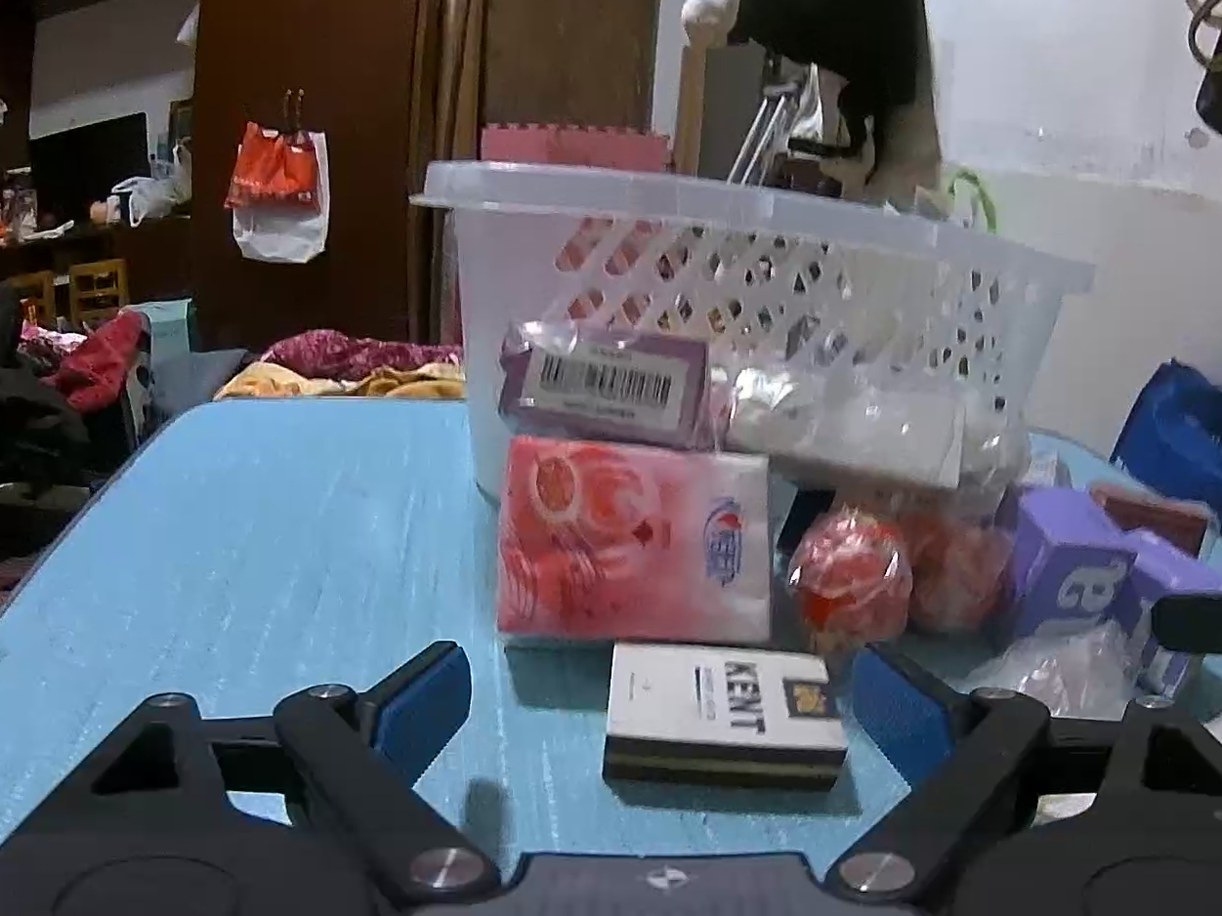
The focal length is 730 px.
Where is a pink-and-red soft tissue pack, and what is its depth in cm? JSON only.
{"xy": [636, 547], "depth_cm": 19.0}
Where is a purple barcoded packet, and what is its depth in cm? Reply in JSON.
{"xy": [611, 381], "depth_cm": 20.4}
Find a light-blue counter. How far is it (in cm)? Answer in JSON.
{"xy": [250, 537], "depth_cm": 23.2}
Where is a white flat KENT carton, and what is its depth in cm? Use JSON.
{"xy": [724, 718], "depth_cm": 16.1}
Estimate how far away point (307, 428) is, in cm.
32.5
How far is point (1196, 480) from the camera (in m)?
0.564
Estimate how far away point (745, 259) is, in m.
0.235
